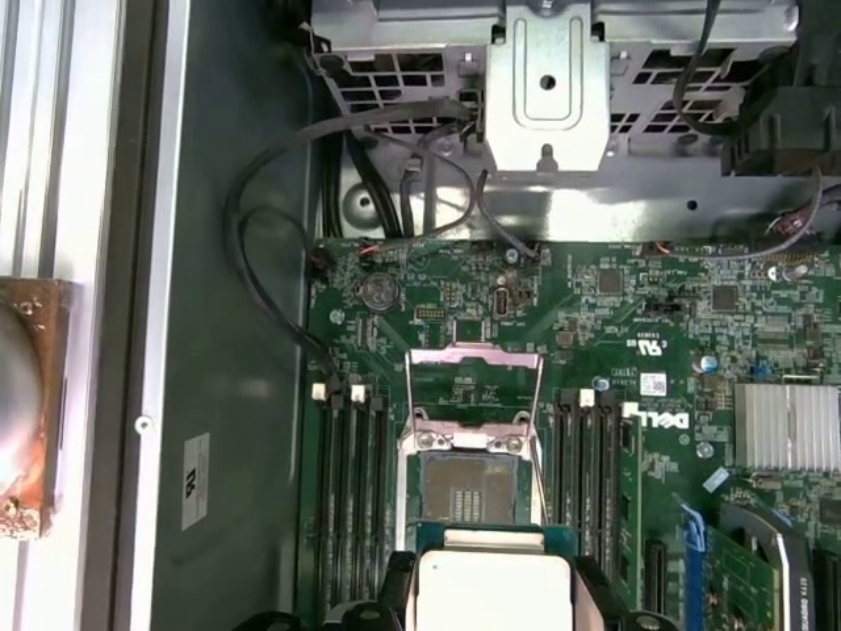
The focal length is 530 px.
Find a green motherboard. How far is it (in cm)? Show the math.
Position in the image: (647, 331)
Edge pixels: (303, 431), (763, 438)
Size in the image = √((763 − 303)² + (438 − 431)²) = 460 px
Actual size ≈ 23.3 cm
Depth = focal length × actual size / size in the image = 530 × 23.3 / 460 = 26.8 cm
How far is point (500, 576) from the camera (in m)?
0.149
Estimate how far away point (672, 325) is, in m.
0.272
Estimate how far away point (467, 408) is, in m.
0.279
